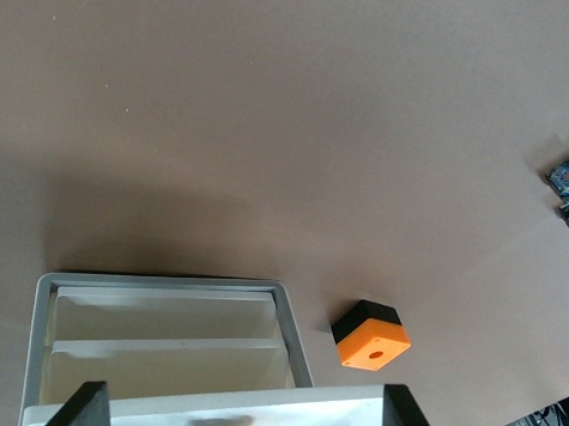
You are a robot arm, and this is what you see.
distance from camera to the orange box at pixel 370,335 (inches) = 24.8
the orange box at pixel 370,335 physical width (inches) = 3.9
